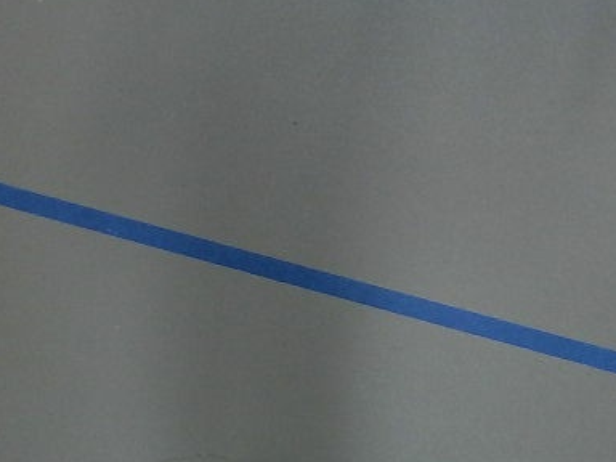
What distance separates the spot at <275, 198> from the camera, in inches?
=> Depth: 13.6 inches.
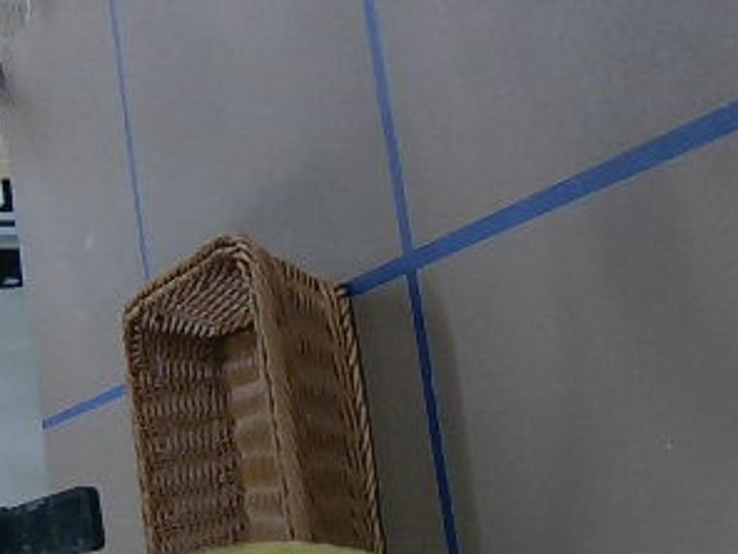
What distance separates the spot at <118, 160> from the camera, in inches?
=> Depth: 39.5 inches.
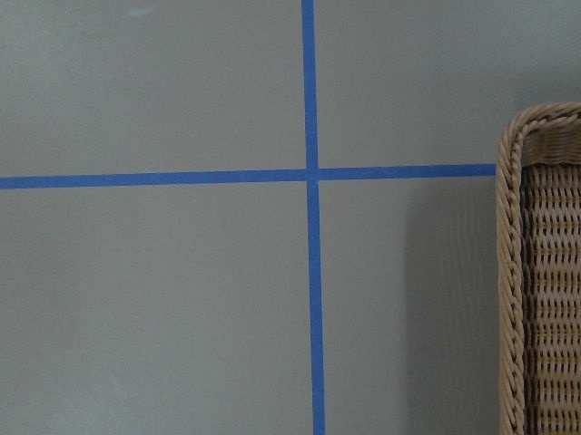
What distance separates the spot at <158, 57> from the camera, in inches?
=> Depth: 14.5 inches.
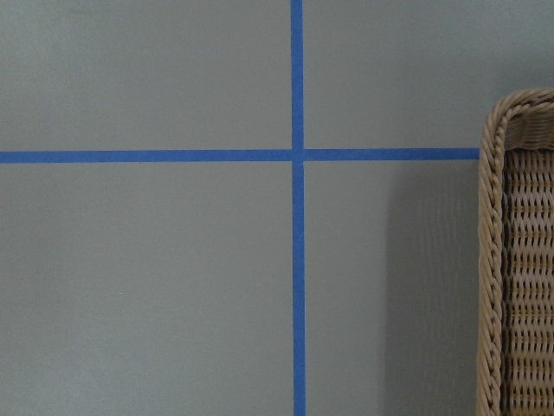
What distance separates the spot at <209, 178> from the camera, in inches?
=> Depth: 13.8 inches.
